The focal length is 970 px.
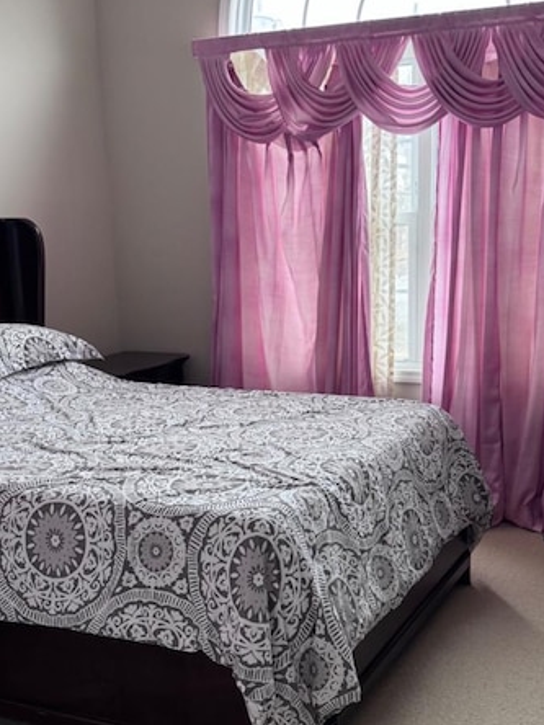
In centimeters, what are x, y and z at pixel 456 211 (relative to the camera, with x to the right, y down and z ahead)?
(75, -61, 398)

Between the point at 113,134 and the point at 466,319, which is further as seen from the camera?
the point at 113,134

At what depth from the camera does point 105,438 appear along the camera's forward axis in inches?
115

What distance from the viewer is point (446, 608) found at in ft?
10.3

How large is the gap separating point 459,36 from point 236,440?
1.97 m

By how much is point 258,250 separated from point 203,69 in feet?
2.72

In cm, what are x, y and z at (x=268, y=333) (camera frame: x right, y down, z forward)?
(-1, -13, 442)

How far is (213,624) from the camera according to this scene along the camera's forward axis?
2081 millimetres

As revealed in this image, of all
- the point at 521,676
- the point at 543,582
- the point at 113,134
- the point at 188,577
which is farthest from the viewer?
the point at 113,134

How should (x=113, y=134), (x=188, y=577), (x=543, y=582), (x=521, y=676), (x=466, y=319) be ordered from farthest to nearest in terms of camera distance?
(x=113, y=134), (x=466, y=319), (x=543, y=582), (x=521, y=676), (x=188, y=577)

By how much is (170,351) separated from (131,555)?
103 inches

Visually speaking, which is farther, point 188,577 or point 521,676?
point 521,676

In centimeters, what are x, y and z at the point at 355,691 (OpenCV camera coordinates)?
(19, 74, 212)

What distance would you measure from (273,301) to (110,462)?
1916 millimetres

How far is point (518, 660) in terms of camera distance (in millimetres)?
2752

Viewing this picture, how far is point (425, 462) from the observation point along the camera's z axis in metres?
3.00

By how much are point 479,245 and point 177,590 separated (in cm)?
232

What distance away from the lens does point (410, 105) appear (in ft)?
13.0

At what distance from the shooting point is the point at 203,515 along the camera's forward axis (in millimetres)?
2167

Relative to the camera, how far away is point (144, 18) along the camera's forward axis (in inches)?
182

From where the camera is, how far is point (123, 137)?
4745 mm

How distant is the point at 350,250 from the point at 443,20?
3.15 ft

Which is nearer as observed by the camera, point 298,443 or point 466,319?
point 298,443
